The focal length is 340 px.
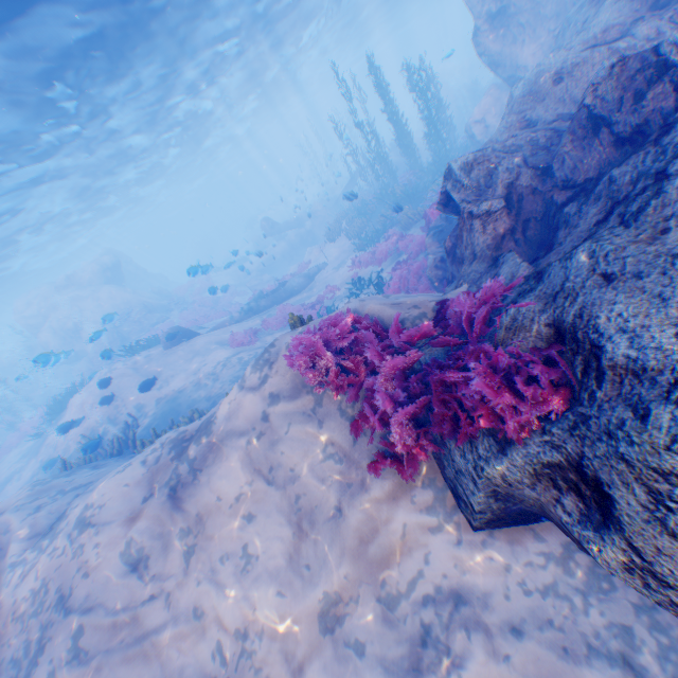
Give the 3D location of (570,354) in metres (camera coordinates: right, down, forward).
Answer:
(2.30, 0.15, 3.36)

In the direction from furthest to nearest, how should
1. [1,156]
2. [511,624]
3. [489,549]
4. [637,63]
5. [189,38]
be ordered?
[189,38], [1,156], [637,63], [489,549], [511,624]

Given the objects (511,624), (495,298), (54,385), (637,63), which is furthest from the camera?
(54,385)

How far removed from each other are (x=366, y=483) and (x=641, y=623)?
2986 mm

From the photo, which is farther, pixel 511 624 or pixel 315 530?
pixel 315 530

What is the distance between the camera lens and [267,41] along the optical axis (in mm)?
22859

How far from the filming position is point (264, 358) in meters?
6.02

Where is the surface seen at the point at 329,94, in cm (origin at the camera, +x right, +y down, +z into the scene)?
(-182, -4930, 6844)

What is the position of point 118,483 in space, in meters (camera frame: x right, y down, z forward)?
(-3.97, 2.60, 6.09)

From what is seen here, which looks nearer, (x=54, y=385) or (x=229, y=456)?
(x=229, y=456)

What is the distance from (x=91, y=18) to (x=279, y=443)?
15632 millimetres

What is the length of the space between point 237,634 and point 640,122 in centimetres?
894

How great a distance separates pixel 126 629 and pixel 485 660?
184 inches

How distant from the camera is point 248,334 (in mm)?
15523

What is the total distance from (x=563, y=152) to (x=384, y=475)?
20.4 ft

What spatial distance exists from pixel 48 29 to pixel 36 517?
1418 cm

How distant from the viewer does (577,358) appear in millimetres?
3271

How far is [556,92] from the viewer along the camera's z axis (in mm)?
7633

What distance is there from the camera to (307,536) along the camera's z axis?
4.61 m

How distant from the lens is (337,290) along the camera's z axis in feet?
55.6

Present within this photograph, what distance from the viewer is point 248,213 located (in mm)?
70000

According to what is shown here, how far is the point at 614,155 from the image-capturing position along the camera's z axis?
5344mm
